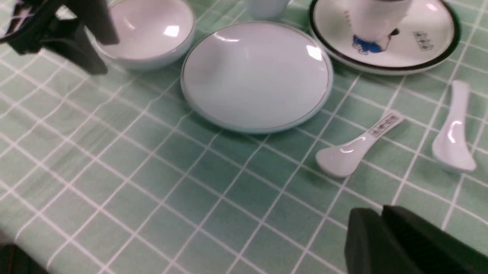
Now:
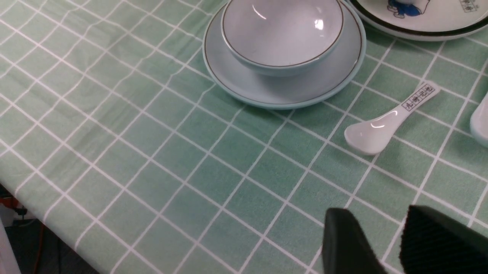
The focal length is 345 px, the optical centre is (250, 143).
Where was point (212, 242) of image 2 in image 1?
[188, 262]
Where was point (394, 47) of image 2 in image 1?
[360, 80]
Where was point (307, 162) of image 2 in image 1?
[281, 183]
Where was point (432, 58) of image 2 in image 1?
[395, 90]
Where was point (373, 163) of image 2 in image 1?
[343, 185]
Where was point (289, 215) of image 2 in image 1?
[264, 234]
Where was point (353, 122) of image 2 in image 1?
[324, 147]
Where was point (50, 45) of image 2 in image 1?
[30, 73]
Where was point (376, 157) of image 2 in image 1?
[346, 180]
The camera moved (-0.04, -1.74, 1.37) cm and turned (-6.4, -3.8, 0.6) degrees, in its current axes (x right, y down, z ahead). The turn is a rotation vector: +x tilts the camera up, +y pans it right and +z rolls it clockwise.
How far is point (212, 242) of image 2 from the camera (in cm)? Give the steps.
Same point in image 1: (188, 262)
Lens distortion: small
Corrected for the turn = (188, 262) rotated by (6.4, 3.8, -0.6) degrees = (214, 220)
Shift in y = 220 - 242 = -22 px
Pixels from centre = 220 - 143 = 77 px
Depth = (focal length * move down - pixels from centre * move ahead) / shift = (345 * (-1.74) - 77 * 1.37) / (-22) = (-600.3 - 105.49) / (-22) = -705.79 / (-22) = 32.1 cm
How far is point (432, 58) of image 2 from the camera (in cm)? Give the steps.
Same point in image 1: (395, 90)
Lens distortion: small
Corrected for the turn = (395, 90) rotated by (6.4, 3.8, -0.6) degrees = (426, 46)
Shift in y = 46 - 58 = -12 px
Pixels from centre = 46 - 143 = -97 px
Depth = (focal length * move down - pixels from centre * move ahead) / shift = (345 * (-1.74) - (-97) * 1.37) / (-12) = (-600.3 - (-132.89)) / (-12) = -467.41 / (-12) = 39.0 cm
